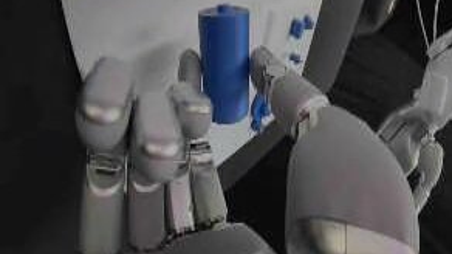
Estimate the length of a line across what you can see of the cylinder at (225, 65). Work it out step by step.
True size ≈ 3.0 cm
Edge pixels: (202, 65), (248, 65)
Size in the image = 248 - 202 = 46 px
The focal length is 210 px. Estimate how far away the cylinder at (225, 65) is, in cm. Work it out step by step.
Distance = focal length * true size / size in the image = 210 * 3.0 / 46 = 13.7 cm
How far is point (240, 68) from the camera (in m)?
0.134
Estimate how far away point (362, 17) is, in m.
1.176
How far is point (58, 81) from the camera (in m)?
0.119
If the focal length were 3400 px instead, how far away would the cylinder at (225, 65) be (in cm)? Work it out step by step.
Distance = focal length * true size / size in the image = 3400 * 3.0 / 46 = 221.7 cm
